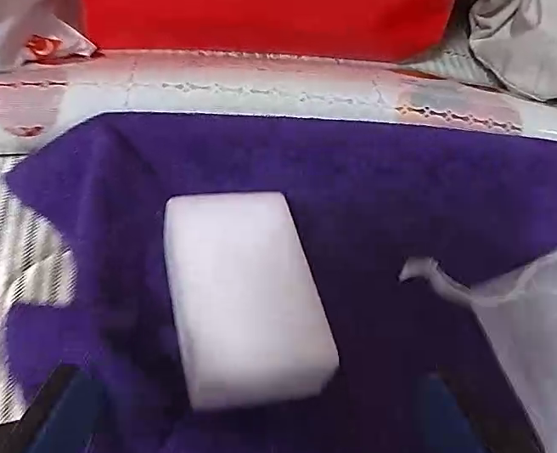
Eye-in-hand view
### Taking depth into account, what's the distance between the spot at pixel (404, 211) and the spot at pixel (335, 377)? Answer in cm. Number only.
9.3

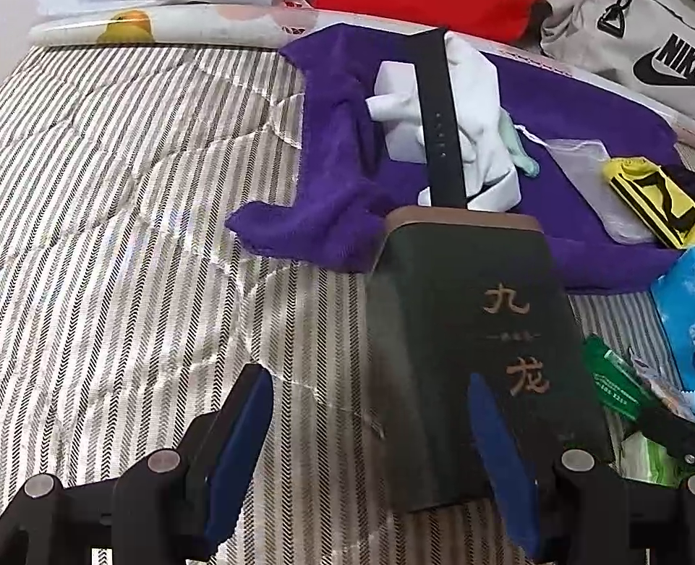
### Taking depth into account, what's the distance between the spot at pixel (677, 320) and the spot at pixel (160, 81)? Answer in cm. Number only.
41.5

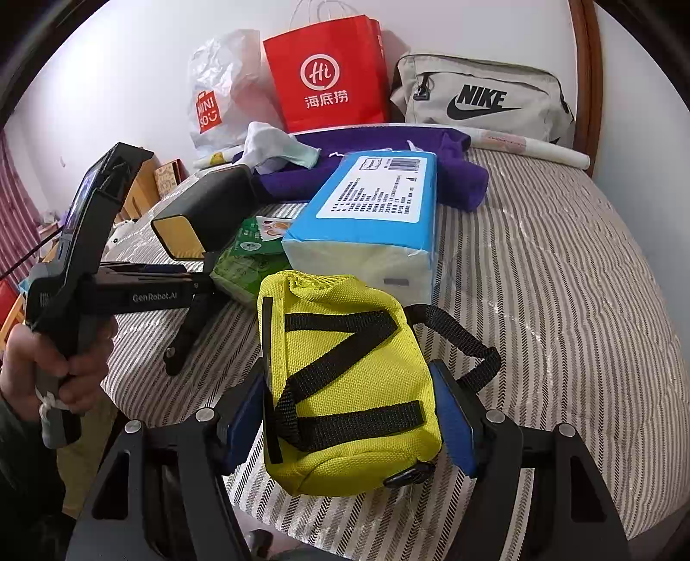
### Taking depth into account, what's the distance between the spot at pixel (468, 278) and the spot at pixel (281, 474)? Answer in cm. Number only.
17.7

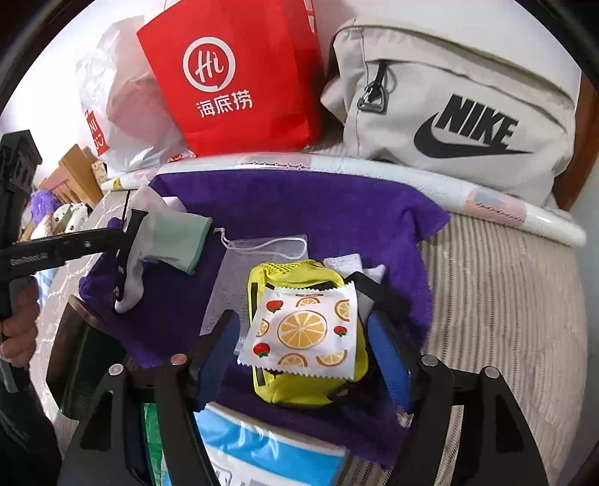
### Taking depth into account, what's the distance between the spot at pixel (295, 145) and the spot at pixel (369, 72)? Answer in cm. Number only.
14.3

